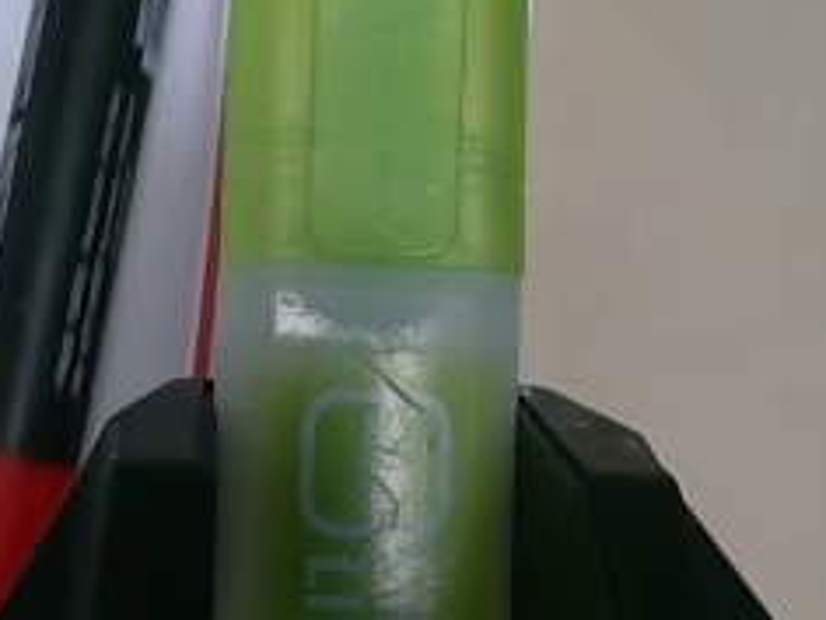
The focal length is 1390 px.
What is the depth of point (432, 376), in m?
0.107
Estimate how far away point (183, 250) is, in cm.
18.0
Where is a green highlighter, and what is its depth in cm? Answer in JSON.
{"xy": [372, 218], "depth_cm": 10.6}
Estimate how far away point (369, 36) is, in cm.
10.9
